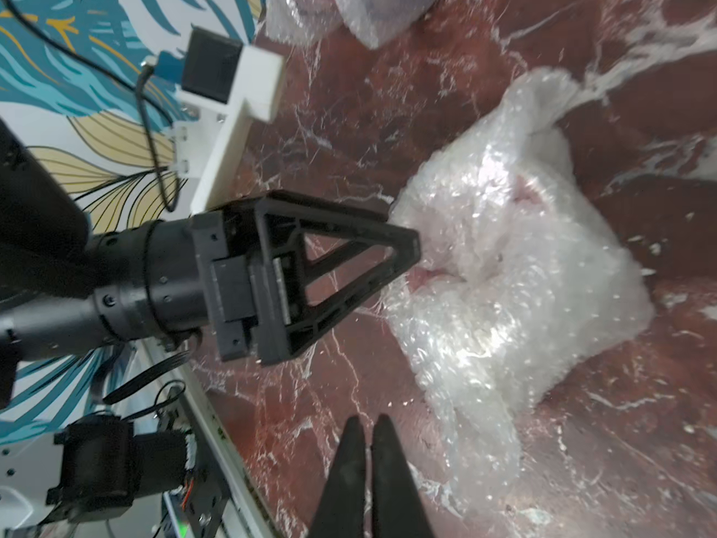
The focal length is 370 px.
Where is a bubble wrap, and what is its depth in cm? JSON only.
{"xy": [522, 292], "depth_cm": 15.2}
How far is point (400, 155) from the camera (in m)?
0.34
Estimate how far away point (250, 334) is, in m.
0.17
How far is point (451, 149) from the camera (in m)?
0.19
